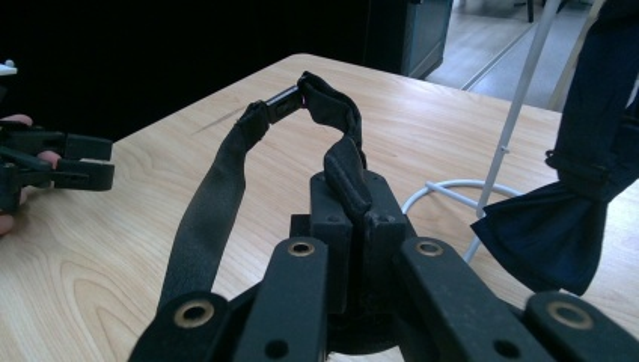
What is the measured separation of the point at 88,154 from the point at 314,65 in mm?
358

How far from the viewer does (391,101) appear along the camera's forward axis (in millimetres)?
441

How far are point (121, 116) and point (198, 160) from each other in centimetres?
68.2

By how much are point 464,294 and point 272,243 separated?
0.23 meters

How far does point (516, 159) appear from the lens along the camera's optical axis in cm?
33.4

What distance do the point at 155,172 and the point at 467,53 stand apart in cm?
227.2

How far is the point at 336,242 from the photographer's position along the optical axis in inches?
3.12

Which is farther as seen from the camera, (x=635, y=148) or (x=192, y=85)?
(x=192, y=85)

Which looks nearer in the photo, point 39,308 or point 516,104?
point 516,104

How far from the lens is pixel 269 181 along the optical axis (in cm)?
33.3

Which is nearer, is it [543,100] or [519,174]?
[519,174]

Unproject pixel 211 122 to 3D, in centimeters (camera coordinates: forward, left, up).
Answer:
(42.9, 14.0, 7.6)

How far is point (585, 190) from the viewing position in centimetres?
13.3

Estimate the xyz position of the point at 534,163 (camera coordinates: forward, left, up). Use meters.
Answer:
(0.327, -0.216, 0.017)

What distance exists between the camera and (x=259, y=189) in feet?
1.06

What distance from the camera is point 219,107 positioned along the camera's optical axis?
458 mm

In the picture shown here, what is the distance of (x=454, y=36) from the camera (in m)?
2.37
